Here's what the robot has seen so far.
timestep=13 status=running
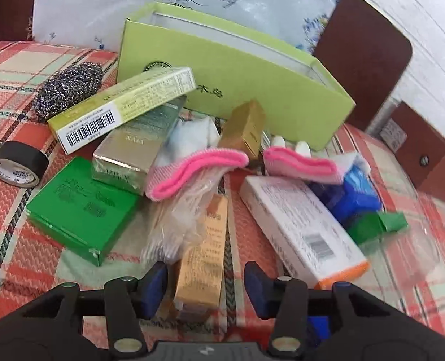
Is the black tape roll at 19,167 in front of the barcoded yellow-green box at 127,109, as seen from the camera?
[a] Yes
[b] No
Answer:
[a]
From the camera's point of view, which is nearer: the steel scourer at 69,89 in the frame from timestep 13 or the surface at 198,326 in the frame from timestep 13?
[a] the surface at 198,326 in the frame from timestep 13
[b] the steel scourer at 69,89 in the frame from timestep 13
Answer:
[a]
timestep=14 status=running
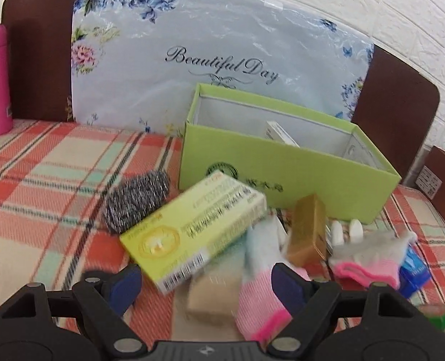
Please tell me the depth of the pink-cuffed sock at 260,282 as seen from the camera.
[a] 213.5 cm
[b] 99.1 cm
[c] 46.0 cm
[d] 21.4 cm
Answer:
[d]
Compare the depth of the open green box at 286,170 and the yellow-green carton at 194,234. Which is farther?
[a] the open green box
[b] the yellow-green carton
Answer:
[a]
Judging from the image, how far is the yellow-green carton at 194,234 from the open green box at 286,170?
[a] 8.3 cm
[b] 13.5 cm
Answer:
[b]
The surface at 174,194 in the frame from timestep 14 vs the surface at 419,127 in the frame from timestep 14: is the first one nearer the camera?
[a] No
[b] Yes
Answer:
[b]
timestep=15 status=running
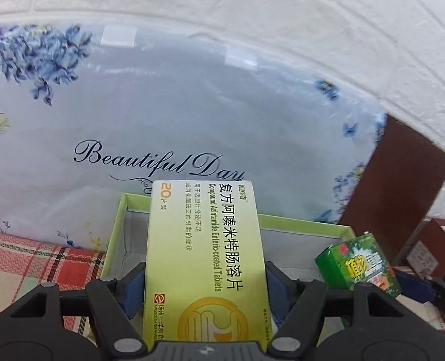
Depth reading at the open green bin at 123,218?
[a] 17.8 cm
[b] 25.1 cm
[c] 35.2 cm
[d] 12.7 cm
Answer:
[b]
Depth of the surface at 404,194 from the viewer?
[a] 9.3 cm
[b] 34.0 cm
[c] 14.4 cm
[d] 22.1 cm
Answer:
[b]
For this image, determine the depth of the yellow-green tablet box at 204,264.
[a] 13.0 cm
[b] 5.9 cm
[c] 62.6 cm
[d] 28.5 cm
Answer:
[a]
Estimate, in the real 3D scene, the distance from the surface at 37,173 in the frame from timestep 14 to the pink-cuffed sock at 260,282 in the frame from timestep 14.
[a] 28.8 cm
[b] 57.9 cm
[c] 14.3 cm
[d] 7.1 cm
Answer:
[a]
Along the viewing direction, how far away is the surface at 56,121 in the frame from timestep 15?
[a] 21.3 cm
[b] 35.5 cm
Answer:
[a]
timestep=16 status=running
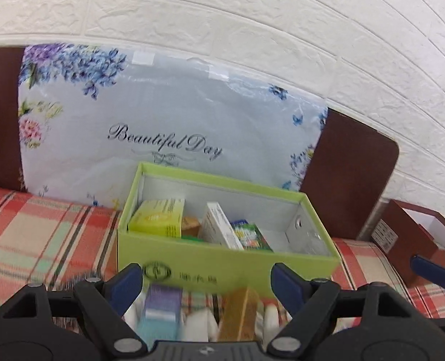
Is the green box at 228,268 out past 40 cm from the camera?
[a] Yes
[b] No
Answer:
[b]
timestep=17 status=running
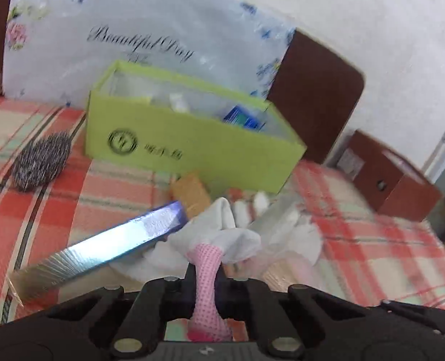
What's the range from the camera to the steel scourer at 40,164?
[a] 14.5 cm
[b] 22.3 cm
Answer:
[b]
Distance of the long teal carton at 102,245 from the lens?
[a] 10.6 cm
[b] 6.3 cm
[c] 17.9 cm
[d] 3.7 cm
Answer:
[c]
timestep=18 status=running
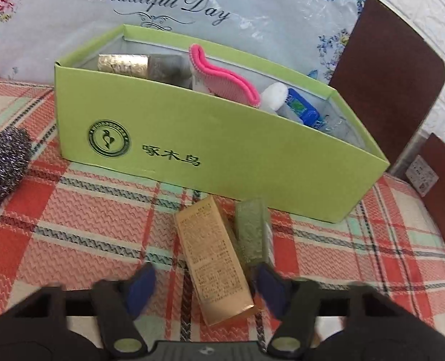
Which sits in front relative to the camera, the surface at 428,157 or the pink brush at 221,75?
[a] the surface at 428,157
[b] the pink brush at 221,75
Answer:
[b]
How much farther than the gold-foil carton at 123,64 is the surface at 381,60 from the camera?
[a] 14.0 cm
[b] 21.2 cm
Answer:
[a]
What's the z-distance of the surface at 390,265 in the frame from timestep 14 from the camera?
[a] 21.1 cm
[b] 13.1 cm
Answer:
[a]
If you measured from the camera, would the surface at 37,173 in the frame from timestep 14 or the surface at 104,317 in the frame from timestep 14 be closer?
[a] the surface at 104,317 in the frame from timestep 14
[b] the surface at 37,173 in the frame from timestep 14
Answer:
[a]
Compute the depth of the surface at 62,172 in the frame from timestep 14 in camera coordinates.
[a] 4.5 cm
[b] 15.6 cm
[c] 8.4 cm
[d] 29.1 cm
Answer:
[d]
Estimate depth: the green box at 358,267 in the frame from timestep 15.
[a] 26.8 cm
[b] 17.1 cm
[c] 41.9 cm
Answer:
[b]
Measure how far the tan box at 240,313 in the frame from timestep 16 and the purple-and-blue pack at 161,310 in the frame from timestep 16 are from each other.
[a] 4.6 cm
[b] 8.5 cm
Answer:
[b]
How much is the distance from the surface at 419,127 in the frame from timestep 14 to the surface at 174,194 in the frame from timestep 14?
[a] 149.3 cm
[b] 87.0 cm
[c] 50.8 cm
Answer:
[c]
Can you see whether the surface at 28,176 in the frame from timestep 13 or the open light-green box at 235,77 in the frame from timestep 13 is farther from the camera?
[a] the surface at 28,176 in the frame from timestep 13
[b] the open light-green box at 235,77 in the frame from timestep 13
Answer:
[b]
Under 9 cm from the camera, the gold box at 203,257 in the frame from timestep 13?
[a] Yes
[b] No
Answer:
[b]
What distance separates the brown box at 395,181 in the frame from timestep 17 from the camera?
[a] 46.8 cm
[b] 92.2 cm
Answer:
[a]
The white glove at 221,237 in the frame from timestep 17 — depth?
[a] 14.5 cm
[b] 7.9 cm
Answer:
[a]
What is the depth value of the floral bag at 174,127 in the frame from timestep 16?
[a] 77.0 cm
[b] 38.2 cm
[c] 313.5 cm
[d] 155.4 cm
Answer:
[b]
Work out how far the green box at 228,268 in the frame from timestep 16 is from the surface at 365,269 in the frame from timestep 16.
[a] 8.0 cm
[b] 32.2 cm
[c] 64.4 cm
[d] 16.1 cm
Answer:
[b]
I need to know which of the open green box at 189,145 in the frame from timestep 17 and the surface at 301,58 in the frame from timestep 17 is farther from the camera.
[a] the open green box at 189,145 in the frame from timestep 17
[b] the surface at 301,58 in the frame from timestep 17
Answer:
[b]
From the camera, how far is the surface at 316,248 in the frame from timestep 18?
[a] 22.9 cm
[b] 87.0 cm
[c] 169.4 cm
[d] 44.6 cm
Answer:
[a]
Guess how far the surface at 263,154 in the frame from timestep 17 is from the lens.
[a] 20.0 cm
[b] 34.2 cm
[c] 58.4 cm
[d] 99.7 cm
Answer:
[b]
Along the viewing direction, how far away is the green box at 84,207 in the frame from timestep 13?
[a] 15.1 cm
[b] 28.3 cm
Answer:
[a]
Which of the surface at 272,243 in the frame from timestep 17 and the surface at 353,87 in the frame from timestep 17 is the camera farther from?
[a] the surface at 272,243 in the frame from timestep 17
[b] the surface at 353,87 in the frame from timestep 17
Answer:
[b]
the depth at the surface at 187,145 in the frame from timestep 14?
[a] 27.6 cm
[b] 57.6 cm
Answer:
[a]
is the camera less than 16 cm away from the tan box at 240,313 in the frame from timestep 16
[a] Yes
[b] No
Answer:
[b]
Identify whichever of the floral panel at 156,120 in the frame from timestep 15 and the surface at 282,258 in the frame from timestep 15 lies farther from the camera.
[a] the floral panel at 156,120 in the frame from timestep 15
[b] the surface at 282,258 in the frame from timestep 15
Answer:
[b]
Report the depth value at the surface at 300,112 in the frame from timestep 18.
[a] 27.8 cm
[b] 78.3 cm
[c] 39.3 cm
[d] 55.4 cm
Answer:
[a]
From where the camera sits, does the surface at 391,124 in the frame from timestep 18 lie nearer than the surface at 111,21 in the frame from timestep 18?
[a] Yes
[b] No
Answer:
[b]
